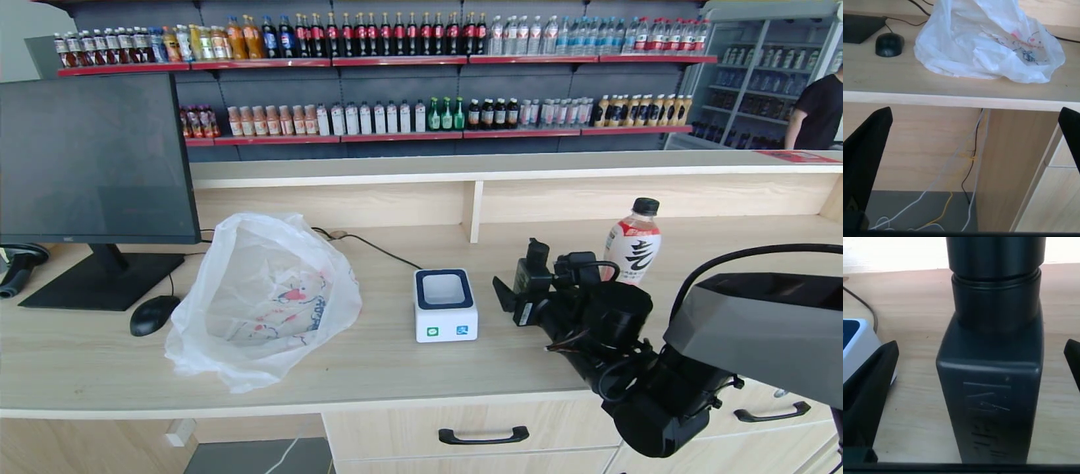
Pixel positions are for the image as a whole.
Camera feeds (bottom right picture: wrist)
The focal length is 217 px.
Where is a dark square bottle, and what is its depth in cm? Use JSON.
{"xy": [992, 388], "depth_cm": 6.9}
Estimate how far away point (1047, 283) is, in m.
0.326
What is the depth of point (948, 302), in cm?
31.6
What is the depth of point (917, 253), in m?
0.417
